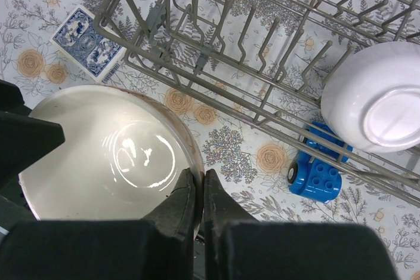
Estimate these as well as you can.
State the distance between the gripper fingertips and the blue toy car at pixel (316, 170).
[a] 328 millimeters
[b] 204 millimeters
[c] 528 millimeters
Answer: [b] 204 millimeters
